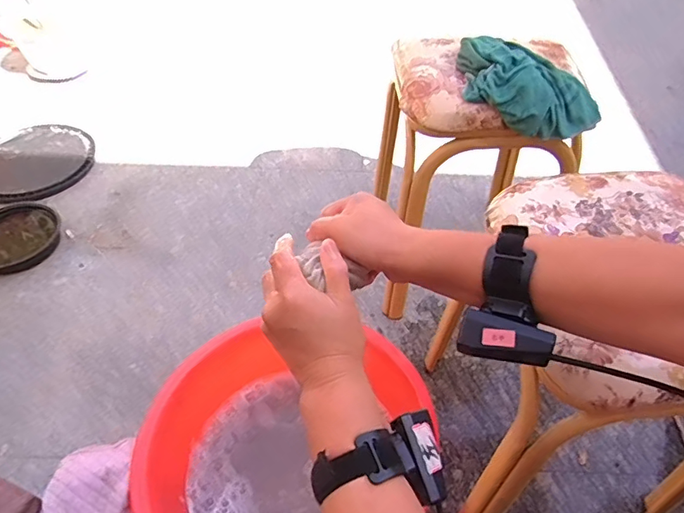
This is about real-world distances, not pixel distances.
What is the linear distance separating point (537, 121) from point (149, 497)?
0.77 meters

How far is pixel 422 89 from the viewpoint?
0.74m

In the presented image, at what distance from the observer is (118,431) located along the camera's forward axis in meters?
0.94

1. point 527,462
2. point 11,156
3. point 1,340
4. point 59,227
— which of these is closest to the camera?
point 527,462

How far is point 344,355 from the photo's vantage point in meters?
0.40

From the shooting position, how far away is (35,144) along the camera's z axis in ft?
4.76

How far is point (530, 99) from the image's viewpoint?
69.5 cm

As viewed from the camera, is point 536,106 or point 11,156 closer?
point 536,106

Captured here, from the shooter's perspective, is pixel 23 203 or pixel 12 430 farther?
pixel 23 203

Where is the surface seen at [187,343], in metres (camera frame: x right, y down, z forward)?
(-0.317, 0.181, 1.055)

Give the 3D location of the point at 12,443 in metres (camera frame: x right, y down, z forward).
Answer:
(-0.588, 0.336, 0.942)

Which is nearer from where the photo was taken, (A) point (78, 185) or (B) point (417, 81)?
(B) point (417, 81)

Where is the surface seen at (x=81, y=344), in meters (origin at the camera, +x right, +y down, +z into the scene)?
(-0.534, 0.181, 1.068)

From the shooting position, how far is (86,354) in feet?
3.44

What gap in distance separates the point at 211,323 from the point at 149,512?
17.05 inches

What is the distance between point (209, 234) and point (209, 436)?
52.5 cm

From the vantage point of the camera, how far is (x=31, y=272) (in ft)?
3.91

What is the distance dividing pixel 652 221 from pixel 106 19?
7.497ft

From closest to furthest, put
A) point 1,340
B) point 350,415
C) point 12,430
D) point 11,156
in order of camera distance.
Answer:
point 350,415, point 12,430, point 1,340, point 11,156

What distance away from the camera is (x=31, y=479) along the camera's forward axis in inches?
35.12

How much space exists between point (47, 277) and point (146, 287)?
0.749 feet

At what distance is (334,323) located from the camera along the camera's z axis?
403 millimetres

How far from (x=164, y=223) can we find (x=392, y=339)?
2.148ft
